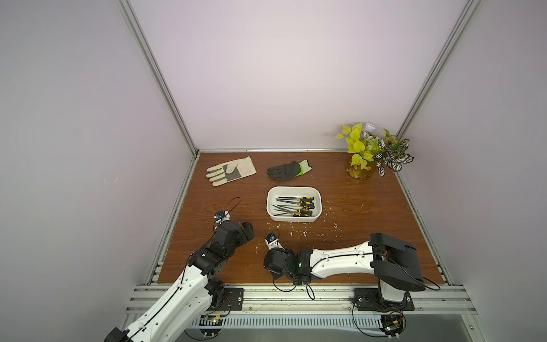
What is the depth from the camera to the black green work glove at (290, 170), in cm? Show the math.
Edges: (269, 175), (310, 165)
Real span ≈ 24.2 cm
Span in the image = √((310 − 269)² + (175 − 165)²) = 42 px
Focal length ≈ 210 px
Distance from the camera = focal length × real span ÷ span in the image = 210 × 24.2 ÷ 42 = 121.0 cm
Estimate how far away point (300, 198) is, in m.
1.009
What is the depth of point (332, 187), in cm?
108.0
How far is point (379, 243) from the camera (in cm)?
46.5
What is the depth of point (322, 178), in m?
1.118
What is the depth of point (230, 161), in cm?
118.3
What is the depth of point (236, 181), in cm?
110.5
